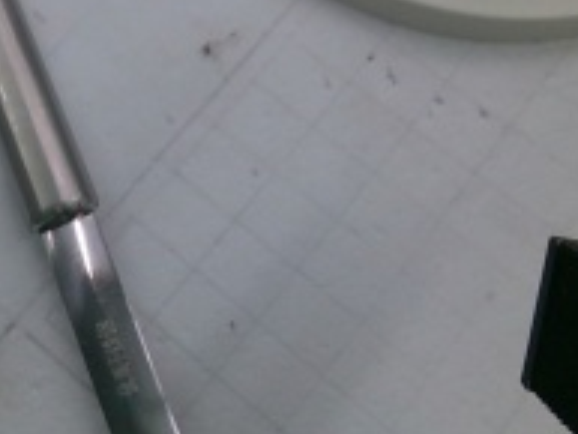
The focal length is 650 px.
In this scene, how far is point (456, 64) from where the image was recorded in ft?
0.743

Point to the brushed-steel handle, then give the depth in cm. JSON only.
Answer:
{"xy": [16, 91], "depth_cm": 18.8}

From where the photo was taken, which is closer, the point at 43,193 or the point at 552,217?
the point at 43,193

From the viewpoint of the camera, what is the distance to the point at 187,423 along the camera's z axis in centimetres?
18.1

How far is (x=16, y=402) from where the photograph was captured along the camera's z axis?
17.3 centimetres

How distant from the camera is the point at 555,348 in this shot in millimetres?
94

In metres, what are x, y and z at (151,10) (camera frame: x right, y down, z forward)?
(-0.046, -0.069, 0.214)

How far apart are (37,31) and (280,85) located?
8.2 centimetres

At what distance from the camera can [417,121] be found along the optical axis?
0.219m

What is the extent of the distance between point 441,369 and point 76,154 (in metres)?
0.124

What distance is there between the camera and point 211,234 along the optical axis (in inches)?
7.75

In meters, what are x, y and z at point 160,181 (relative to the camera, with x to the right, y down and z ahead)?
(-0.040, -0.011, 0.199)

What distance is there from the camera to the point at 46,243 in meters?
0.182

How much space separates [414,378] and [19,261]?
0.395 feet

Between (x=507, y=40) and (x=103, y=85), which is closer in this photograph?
(x=103, y=85)

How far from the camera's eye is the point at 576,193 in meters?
0.221

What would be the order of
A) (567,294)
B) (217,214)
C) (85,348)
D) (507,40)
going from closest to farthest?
(567,294) → (85,348) → (217,214) → (507,40)

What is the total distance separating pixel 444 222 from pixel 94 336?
0.111 meters
